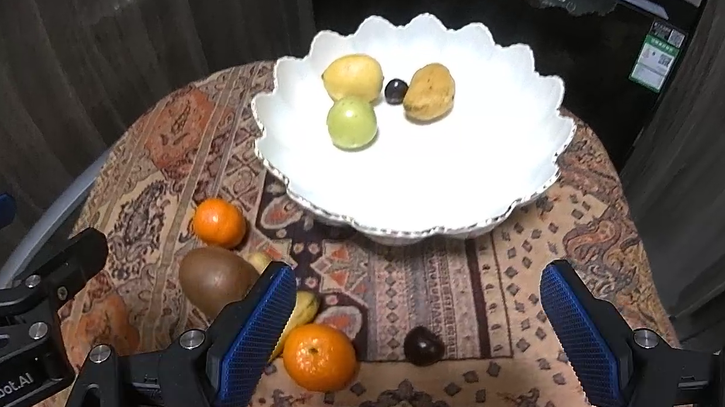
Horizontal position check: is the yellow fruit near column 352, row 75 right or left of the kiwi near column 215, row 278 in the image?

right

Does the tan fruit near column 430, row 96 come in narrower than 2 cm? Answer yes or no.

no

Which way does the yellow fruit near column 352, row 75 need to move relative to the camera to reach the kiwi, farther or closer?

closer

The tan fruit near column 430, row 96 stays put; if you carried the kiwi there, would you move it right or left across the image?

right

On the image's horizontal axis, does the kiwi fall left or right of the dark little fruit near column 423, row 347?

left

